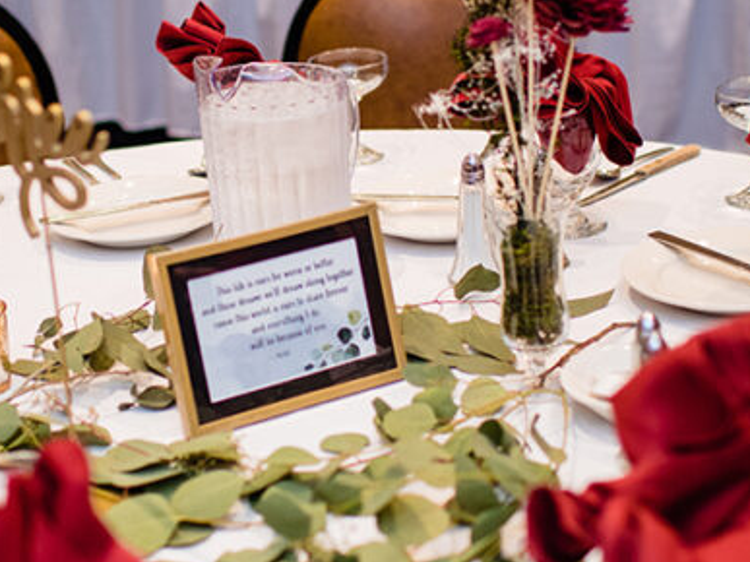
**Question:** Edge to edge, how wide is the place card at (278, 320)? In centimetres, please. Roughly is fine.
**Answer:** around 17 centimetres

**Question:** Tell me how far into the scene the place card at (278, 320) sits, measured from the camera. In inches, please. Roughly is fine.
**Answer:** around 58 inches

